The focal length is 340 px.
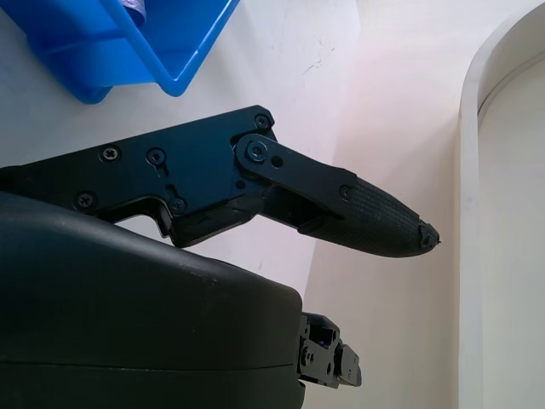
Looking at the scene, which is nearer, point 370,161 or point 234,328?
point 234,328

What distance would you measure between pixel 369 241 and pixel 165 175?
59 mm

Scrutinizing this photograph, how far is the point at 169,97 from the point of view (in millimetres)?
261

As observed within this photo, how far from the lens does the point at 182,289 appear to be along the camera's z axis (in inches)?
2.52

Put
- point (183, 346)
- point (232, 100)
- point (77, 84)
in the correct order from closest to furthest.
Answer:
1. point (183, 346)
2. point (77, 84)
3. point (232, 100)

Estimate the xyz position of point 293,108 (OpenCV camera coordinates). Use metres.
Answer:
(0.019, -0.134, 0.466)

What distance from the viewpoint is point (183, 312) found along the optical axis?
0.06 metres

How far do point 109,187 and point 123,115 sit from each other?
17.1cm

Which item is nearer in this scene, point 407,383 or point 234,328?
point 234,328

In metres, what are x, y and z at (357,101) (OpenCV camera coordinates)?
(0.157, -0.210, 0.677)

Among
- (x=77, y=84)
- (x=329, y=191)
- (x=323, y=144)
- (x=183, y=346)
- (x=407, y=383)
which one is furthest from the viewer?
(x=323, y=144)

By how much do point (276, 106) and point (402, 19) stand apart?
497 mm

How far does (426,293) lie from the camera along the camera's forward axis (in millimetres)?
501

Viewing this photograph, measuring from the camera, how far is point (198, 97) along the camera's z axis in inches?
11.50

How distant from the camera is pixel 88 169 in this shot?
0.08 m

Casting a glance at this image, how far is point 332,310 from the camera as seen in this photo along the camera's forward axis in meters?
0.53

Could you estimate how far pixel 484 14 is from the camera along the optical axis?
2.183 ft

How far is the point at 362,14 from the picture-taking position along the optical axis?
76.7 cm

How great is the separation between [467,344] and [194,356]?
14.24 inches

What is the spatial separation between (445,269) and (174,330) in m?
0.53

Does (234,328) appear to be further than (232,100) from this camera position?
No

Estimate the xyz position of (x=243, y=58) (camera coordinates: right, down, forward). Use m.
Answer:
(-0.038, -0.154, 0.349)

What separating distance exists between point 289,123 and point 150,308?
1.387 ft
